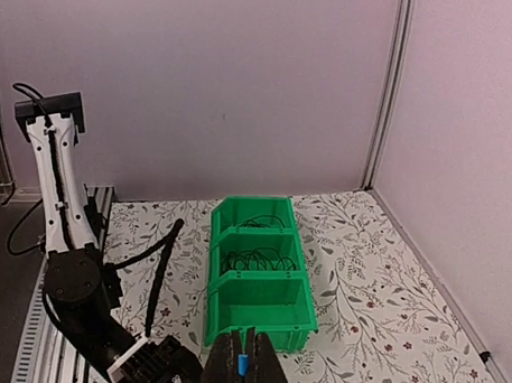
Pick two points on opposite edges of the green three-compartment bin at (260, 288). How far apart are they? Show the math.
True span ≈ 18.4 cm
Edges: (209, 270), (307, 275)
Span in pixels = √((307 - 209)² + (275 - 270)²) = 98 px
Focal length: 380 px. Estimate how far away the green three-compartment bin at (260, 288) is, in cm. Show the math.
Distance from the camera = focal length × true span / span in pixels = 380 × 18.4 / 98 = 71.3 cm
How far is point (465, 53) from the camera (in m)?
0.67
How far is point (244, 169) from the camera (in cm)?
102.1
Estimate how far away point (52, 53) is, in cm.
79.0
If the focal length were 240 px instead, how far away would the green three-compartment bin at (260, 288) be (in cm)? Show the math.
Distance from the camera = focal length × true span / span in pixels = 240 × 18.4 / 98 = 45.1 cm
